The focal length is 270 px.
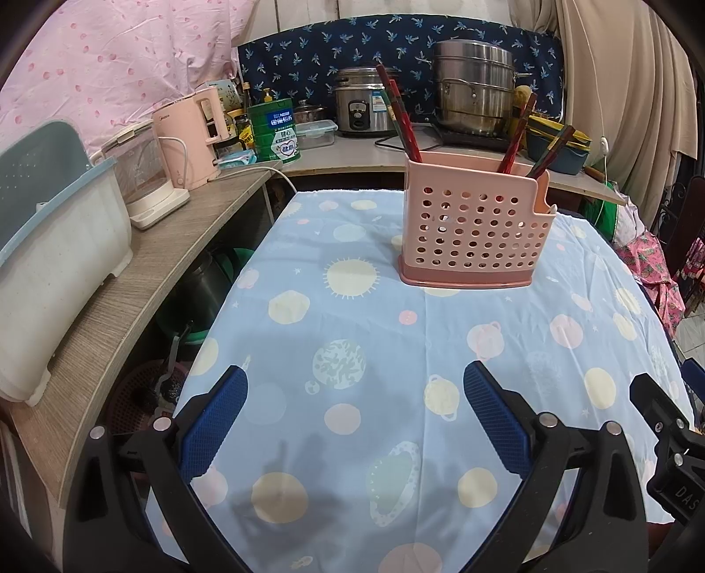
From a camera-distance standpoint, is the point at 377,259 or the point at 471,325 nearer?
the point at 471,325

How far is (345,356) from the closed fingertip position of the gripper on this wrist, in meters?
0.13

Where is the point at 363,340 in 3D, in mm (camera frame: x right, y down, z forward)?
(10, 54, 264)

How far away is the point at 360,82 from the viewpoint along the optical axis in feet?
2.29

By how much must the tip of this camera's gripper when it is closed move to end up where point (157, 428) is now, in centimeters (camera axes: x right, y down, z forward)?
(-5.8, 0.8, -7.4)

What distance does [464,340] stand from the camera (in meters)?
0.25

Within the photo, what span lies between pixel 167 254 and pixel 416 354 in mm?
376

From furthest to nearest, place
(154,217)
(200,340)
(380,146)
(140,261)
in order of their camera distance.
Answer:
(380,146), (200,340), (154,217), (140,261)

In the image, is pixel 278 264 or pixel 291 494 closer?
pixel 291 494

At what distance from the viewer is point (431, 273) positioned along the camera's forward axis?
30.6cm

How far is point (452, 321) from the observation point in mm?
273

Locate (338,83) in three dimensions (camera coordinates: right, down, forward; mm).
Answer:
(-50, -682, 726)

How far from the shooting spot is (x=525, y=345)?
239mm

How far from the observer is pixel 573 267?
0.32 metres

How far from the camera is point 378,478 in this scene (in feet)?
0.55

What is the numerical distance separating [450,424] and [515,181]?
23.2 cm

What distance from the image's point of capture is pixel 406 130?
0.21m

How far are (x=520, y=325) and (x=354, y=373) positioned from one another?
189 mm

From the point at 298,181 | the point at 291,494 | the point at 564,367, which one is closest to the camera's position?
the point at 291,494

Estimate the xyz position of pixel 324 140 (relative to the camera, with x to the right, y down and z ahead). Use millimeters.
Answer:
(-92, -456, 759)

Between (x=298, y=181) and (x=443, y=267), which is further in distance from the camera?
(x=298, y=181)

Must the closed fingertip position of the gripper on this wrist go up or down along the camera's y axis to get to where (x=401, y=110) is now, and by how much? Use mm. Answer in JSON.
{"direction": "up", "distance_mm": 192}

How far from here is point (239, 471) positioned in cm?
17.1

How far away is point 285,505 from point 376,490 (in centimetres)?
7.1

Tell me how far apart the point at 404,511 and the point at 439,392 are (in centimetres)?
10.9

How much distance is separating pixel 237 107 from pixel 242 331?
114.0 cm

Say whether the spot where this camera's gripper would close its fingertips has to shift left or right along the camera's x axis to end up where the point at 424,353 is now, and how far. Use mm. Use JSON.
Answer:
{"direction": "right", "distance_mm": 68}
